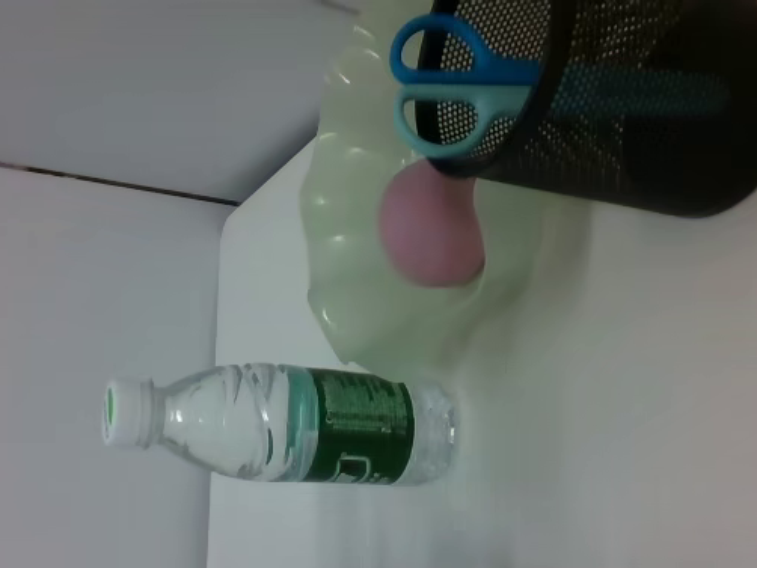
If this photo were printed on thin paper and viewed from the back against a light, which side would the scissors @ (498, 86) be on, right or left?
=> Left
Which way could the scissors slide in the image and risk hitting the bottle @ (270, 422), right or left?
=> Left
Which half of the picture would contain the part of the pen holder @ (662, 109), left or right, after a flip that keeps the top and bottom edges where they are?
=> Left
